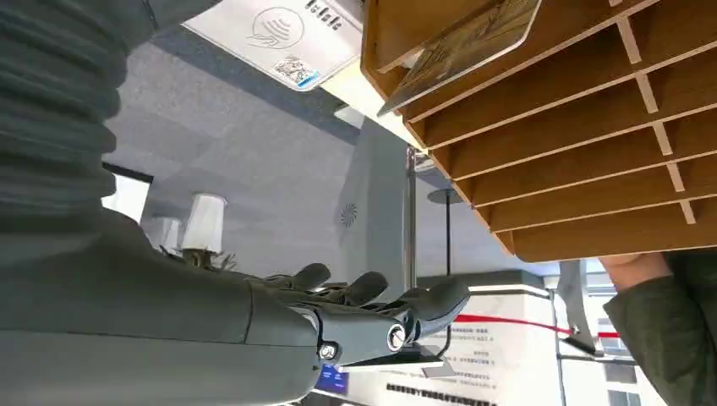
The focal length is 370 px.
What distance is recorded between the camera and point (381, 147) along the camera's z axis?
143.7 centimetres

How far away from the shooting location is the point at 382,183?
1.408 meters

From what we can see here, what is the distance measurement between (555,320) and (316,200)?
438.3 cm

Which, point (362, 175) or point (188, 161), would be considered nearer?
point (362, 175)

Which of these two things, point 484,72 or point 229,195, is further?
point 229,195

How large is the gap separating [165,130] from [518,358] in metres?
4.692

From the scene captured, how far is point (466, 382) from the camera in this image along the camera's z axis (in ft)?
16.351

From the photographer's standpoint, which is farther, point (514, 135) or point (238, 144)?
point (238, 144)

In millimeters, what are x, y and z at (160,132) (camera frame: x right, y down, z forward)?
(-1073, -394, 1960)

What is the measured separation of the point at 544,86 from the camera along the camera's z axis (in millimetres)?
167

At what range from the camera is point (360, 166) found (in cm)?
143.1

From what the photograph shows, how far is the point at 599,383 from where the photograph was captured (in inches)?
186.46

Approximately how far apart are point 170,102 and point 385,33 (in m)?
1.792

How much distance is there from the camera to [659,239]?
0.199m

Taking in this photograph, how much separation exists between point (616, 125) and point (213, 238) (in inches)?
113.88

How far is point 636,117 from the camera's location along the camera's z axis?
0.513 feet

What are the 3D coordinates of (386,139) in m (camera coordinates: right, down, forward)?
(0.110, -0.261, 1.462)

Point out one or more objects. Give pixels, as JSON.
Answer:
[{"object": "card", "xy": [461, 41]}]
